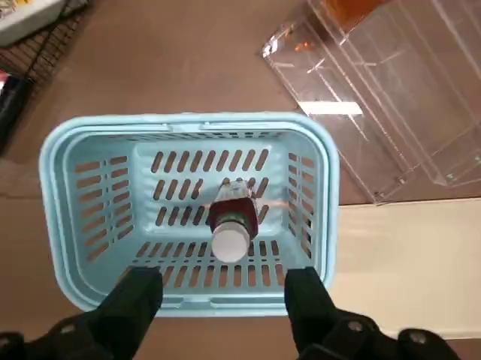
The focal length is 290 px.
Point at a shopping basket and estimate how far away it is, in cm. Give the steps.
Position in the image: (188, 119)
Endpoints: (46, 218), (337, 212)
Size in the image = √((337 − 46)² + (218 − 212)²) = 291 px
Real size ≈ 32.2 cm
Depth = focal length × real size / size in the image = 290 × 32.2 / 291 = 32.1 cm
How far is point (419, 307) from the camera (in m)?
0.527
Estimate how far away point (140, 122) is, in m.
0.301
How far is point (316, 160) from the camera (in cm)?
32.4
